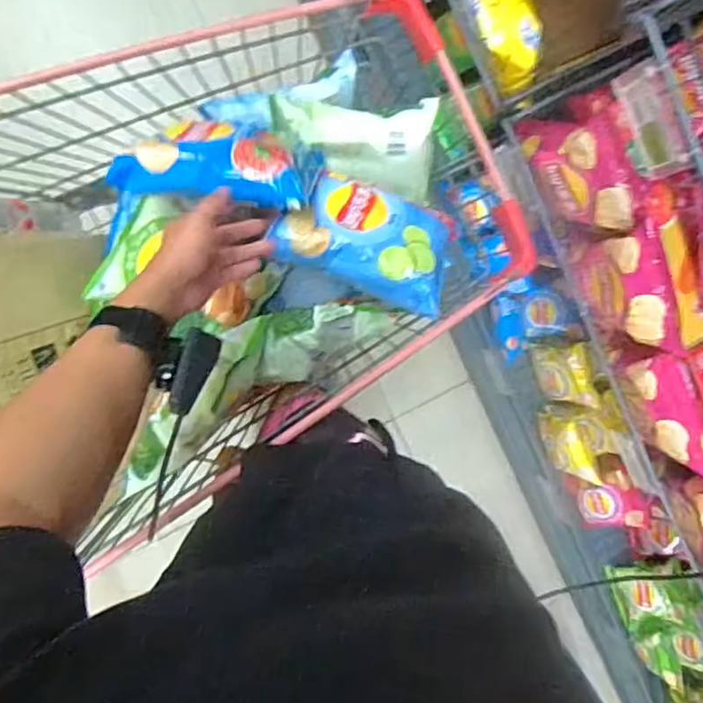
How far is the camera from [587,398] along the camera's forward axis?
114.6cm

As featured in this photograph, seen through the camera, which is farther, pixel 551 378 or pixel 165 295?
pixel 551 378

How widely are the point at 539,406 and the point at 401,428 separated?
31.4 centimetres

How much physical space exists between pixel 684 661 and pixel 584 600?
0.206 metres

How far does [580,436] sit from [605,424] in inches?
2.07

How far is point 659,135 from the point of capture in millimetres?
557

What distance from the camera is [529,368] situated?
3.983 ft

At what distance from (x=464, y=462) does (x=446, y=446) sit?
5.5 cm

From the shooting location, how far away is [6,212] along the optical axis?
2.553 ft

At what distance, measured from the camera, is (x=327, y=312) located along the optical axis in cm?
68.0

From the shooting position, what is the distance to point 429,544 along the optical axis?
45.4 cm

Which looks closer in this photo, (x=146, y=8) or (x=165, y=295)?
(x=165, y=295)

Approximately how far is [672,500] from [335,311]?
1.833 ft

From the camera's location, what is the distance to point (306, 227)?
0.665 metres

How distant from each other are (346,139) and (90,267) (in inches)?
14.68

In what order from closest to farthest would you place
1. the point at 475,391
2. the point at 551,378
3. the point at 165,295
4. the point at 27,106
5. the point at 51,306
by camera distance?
the point at 165,295, the point at 27,106, the point at 51,306, the point at 551,378, the point at 475,391

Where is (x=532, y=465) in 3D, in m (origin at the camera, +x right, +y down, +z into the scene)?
(0.353, 0.223, 1.223)

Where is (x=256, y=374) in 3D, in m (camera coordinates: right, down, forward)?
(-0.112, 0.027, 0.739)

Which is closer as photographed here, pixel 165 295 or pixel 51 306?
pixel 165 295

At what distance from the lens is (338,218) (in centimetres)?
67.5

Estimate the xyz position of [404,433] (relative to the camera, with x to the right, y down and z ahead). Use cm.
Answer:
(11.8, 18.4, 140.2)

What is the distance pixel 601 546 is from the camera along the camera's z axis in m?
1.249

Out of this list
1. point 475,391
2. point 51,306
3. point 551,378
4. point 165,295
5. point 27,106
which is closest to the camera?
point 165,295
